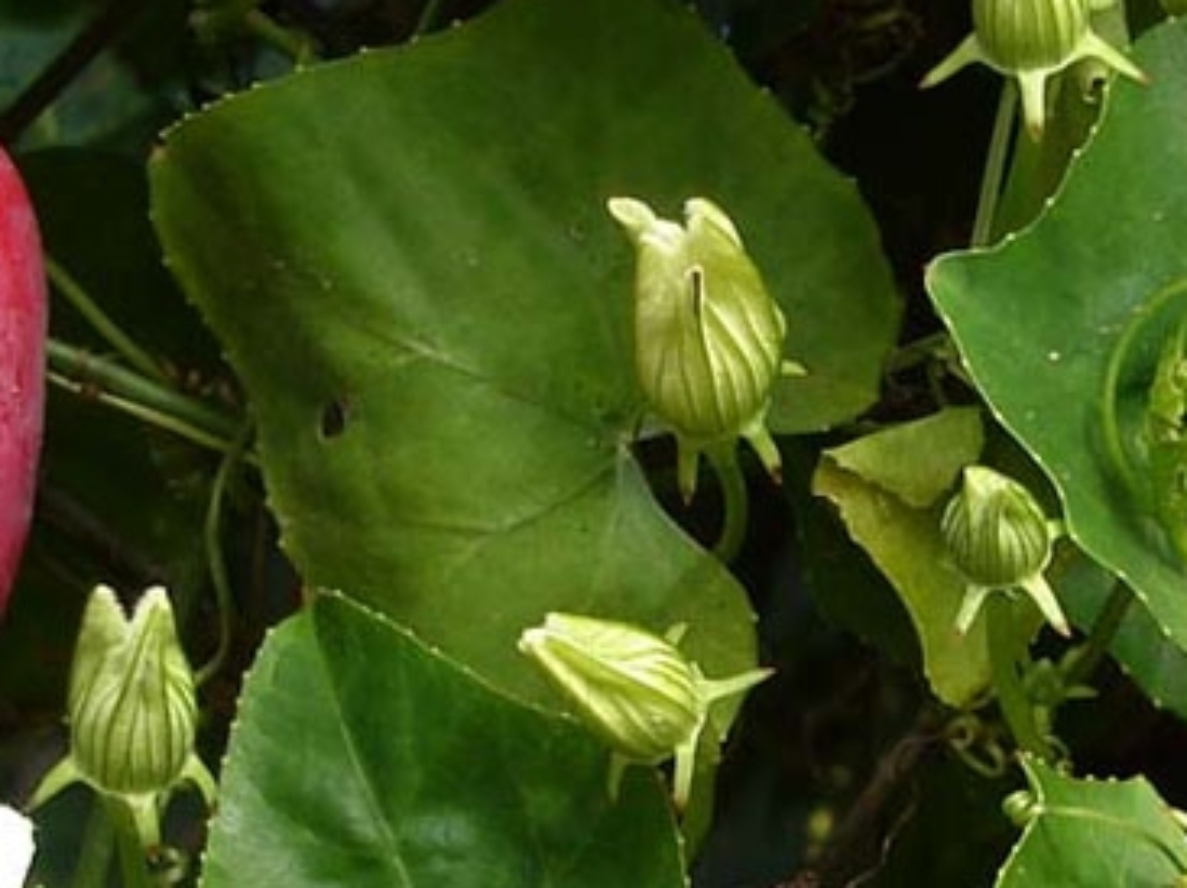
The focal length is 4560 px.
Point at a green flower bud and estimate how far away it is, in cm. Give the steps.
Position in the image: (705, 328)
Edges: (669, 218), (767, 471)
Size in pixels = √((767 - 669)² + (471 - 218)²) = 271 px
Physical size ≈ 1.9 cm
Distance from the camera = focal length × physical size / size in pixels = 4560 × 1.9 / 271 = 32.0 cm
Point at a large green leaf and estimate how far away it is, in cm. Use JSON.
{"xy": [504, 306], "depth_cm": 34.9}
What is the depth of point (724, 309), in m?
0.314
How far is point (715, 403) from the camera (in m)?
0.318
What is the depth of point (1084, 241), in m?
0.328
